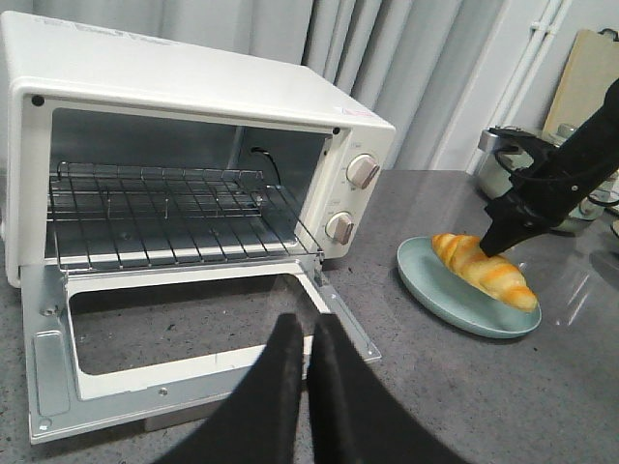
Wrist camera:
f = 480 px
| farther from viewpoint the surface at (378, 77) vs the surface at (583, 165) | the surface at (378, 77) |
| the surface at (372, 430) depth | 6.8 centimeters |
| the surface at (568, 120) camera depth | 116.7 centimeters |
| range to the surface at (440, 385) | 49.2 centimeters |
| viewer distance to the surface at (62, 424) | 30.2 centimeters |
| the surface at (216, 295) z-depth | 50.4 centimeters |
